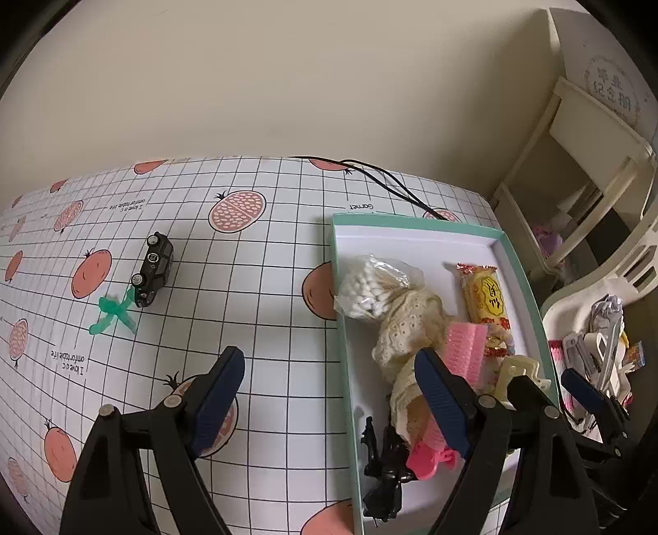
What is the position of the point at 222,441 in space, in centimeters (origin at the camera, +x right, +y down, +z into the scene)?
(-7.9, 11.9, 15.1)

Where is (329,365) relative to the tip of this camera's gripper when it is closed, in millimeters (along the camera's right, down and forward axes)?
(1, 31, 65)

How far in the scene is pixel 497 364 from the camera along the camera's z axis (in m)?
0.202

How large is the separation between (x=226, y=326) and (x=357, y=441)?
13.9 cm

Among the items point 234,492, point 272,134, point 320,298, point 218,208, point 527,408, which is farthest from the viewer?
point 272,134

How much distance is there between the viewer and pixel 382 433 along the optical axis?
16.7cm

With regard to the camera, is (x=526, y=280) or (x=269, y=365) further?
(x=526, y=280)

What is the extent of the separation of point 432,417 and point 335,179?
0.289 meters

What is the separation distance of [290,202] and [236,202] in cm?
6.4

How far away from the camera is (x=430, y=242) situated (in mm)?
270

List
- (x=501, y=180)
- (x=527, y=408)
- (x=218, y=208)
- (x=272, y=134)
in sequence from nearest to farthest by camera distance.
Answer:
(x=527, y=408) → (x=218, y=208) → (x=272, y=134) → (x=501, y=180)

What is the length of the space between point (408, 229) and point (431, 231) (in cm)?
2.9

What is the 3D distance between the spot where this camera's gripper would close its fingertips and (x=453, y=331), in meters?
0.074

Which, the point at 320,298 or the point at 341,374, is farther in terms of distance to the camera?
the point at 320,298

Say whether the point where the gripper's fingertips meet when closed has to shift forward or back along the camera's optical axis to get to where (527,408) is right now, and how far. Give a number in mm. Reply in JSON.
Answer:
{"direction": "back", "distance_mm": 35}

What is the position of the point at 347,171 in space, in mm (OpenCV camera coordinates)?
(27, -155, 326)

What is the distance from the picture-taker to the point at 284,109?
0.319 metres

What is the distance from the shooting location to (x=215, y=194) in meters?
0.274

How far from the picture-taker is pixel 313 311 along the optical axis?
0.711 ft

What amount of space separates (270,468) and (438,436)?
0.120 metres

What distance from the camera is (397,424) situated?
14.1cm

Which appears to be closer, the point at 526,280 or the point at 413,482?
the point at 413,482

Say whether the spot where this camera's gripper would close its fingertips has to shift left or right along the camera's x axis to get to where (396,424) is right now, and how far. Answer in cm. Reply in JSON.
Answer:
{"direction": "right", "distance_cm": 4.5}

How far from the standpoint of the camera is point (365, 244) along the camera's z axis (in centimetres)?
25.5

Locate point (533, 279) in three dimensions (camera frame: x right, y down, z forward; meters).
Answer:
(0.336, -0.007, 0.315)

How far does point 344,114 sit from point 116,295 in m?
0.390

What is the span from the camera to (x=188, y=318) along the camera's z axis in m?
0.197
